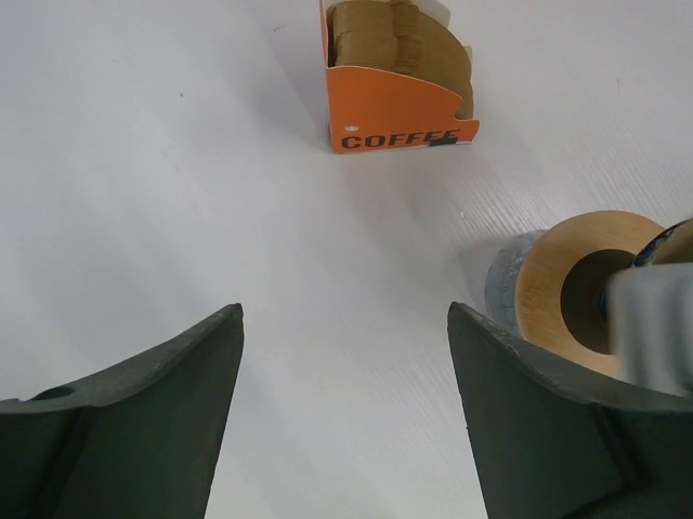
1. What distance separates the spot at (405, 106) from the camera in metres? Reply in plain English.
Close to 0.301 metres.
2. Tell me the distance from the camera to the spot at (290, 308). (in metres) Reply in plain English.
That's 0.381 metres.
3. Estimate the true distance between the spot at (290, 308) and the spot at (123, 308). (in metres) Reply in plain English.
Around 0.151 metres.
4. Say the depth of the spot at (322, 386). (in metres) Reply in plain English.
I'd estimate 0.379 metres.
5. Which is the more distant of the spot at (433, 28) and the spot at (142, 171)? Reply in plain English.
The spot at (142, 171) lies farther out.
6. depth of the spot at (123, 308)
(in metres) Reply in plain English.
Roughly 0.379 metres.
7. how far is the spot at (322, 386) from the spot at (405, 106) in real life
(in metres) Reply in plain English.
Straight line: 0.245 metres.
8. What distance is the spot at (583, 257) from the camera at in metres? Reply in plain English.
Depth: 0.275 metres.
